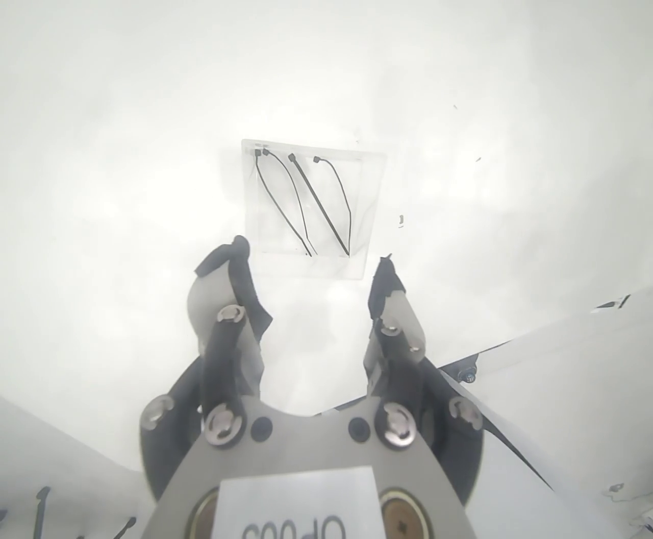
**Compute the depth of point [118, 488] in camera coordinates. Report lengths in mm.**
1527 millimetres.

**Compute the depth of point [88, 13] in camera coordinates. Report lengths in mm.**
139 millimetres.

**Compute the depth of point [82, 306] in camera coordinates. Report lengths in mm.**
219 millimetres.

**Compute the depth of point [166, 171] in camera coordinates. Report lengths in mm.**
178 millimetres.

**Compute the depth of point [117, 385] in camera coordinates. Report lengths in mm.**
262 millimetres.

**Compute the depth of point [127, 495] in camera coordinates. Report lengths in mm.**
1566 millimetres.

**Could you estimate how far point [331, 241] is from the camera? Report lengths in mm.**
212 millimetres.

